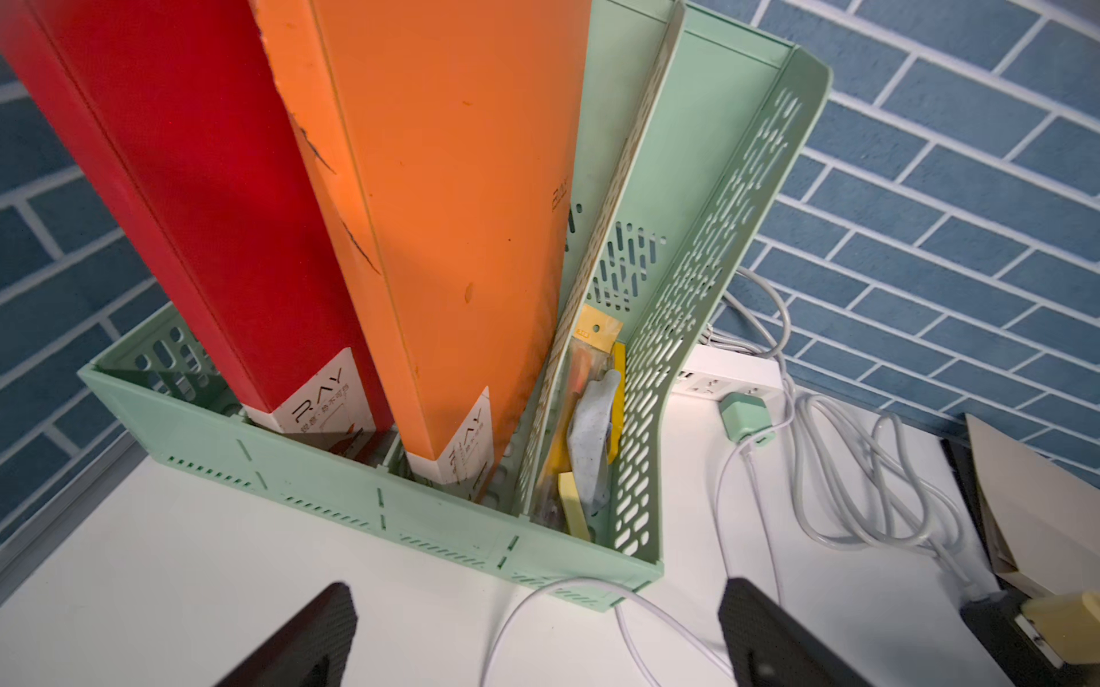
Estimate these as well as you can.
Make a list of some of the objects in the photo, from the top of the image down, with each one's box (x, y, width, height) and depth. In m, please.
green plastic file organizer: [80, 0, 751, 590], 0.282 m
orange box: [253, 0, 338, 499], 0.140 m
cardboard box: [0, 0, 392, 457], 0.129 m
white cable: [702, 285, 278, 314], 0.385 m
white power strip: [671, 344, 112, 57], 0.386 m
green charger: [719, 393, 56, 54], 0.392 m
yellow block: [559, 472, 32, 69], 0.288 m

